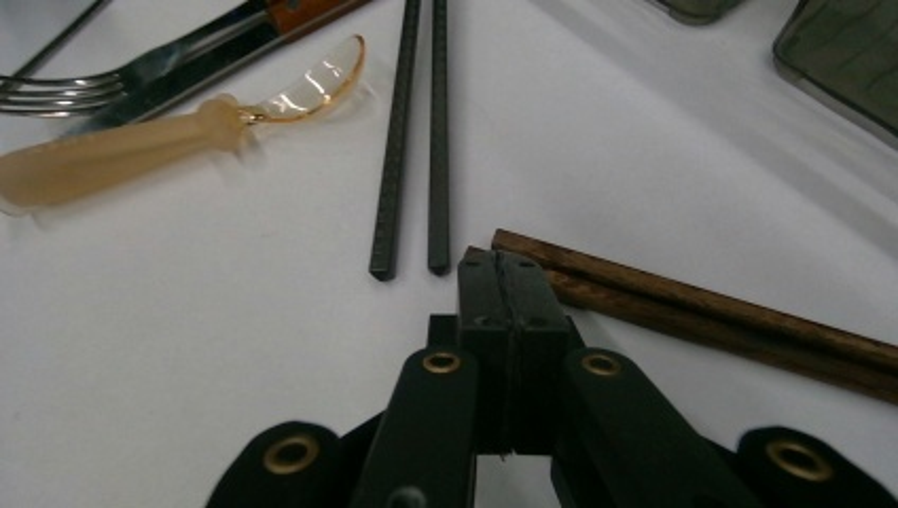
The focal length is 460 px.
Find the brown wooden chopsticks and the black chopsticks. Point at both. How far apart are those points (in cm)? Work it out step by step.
Brown wooden chopsticks: at (719, 318), depth ≈ 10.9 cm
Black chopsticks: at (439, 138), depth ≈ 14.3 cm
Difference in the image plane ≈ 8.4 cm
Depth difference = 14.3 − 10.9 = 3.4 cm
Straight-line distance = √(difference in the image plane² + depth difference²) = √(8.4² + 3.4²) = 9.1 cm
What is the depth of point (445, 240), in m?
0.13
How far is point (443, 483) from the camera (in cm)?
4.8
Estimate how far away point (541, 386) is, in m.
0.07
